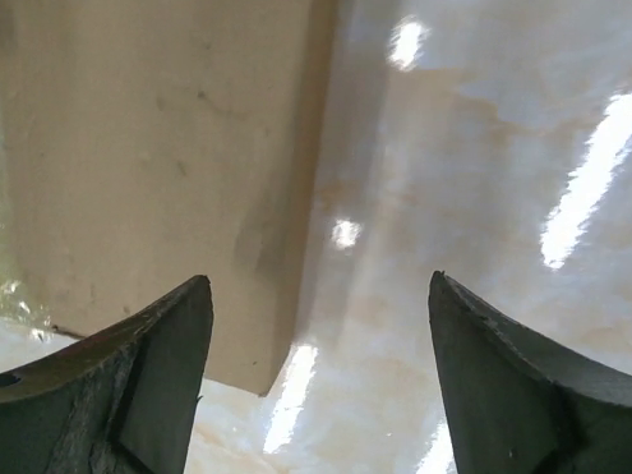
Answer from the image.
Does the spot at (221, 78) lie farther from the camera than the spot at (338, 84)? Yes or no?
No

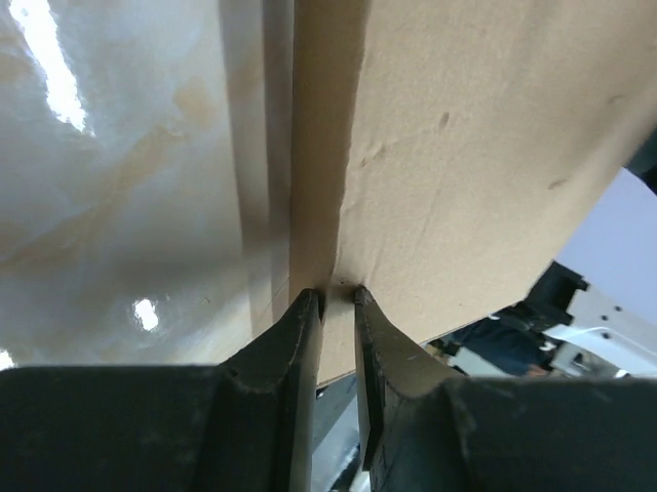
Does the spot at (75, 352) lie farther from the camera than the spot at (409, 232)? Yes or no?
No

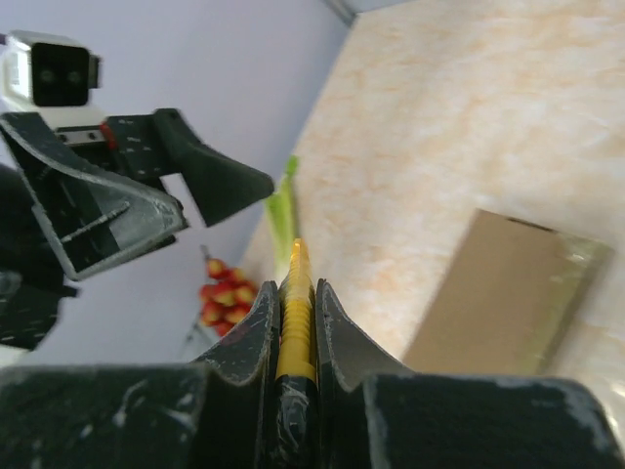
Does the spot at (463, 119) lie farther from the camera than the spot at (556, 283)? Yes or no?
Yes

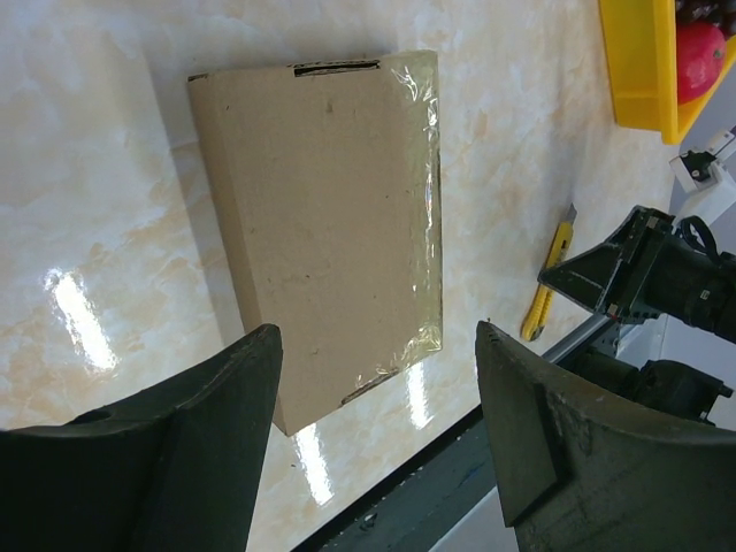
Does the spot at (263, 230) lie farther from the camera than the spot at (614, 460)? Yes or no?
Yes

